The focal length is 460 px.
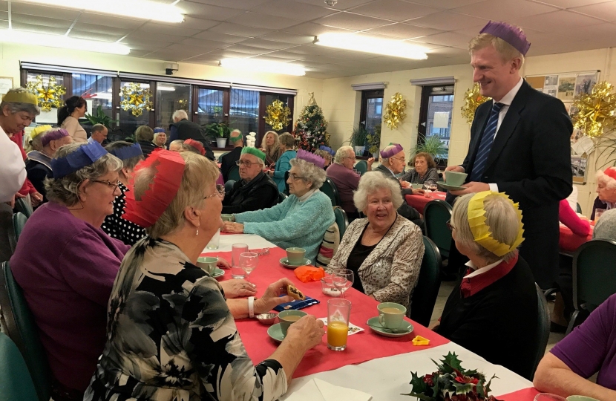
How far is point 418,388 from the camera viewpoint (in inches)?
43.4

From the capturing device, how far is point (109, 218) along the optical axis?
283cm

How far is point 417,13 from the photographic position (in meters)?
4.89

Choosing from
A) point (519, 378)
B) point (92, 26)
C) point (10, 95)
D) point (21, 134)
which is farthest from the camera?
point (92, 26)

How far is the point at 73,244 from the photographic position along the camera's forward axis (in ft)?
5.26

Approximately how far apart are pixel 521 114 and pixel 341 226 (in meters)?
1.58

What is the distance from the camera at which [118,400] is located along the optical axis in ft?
3.76

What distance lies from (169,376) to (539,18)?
202 inches

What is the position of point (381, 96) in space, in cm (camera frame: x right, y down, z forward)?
(160, -229, 1005)

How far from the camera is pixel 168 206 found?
49.8 inches

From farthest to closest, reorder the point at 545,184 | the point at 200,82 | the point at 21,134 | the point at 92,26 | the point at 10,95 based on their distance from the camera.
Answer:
the point at 200,82
the point at 92,26
the point at 21,134
the point at 10,95
the point at 545,184

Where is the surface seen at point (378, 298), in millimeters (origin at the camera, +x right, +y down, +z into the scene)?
(359, 498, 2318)

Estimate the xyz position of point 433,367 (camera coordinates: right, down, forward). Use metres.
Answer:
(0.40, 0.54, 1.47)

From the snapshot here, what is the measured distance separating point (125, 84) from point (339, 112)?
483cm

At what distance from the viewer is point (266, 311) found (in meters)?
1.82

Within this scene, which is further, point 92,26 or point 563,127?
point 92,26

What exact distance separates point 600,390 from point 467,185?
1.05 m

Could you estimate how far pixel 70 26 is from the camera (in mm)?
6676

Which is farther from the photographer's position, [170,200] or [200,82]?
[200,82]

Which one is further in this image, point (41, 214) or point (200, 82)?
point (200, 82)

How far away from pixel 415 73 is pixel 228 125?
4414 millimetres

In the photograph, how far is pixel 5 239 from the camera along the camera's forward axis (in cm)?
258

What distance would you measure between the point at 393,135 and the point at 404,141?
330 millimetres
